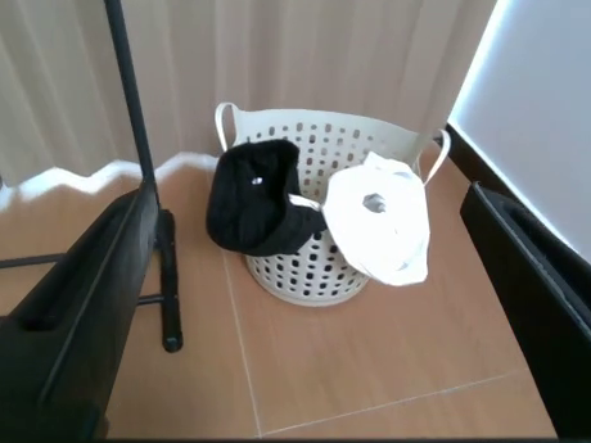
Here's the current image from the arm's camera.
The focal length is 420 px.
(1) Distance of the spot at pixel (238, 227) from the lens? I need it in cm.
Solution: Close to 73.6 centimetres.
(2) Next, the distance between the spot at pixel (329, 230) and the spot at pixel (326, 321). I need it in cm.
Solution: About 33.6 centimetres.
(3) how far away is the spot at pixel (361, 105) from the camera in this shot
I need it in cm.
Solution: I'd estimate 137.5 centimetres.
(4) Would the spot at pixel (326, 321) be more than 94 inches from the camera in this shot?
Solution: No
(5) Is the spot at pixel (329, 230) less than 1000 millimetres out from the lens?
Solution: Yes
